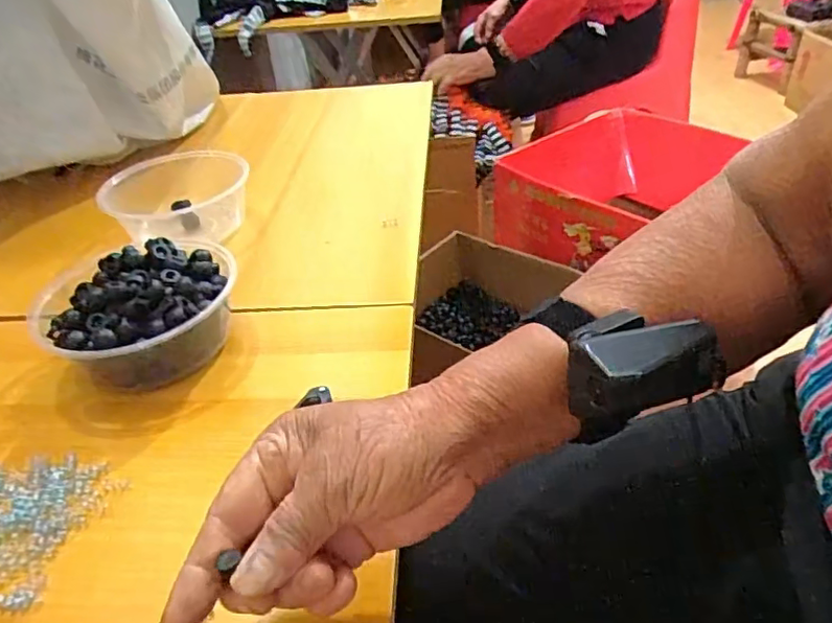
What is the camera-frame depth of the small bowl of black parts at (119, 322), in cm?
44.2
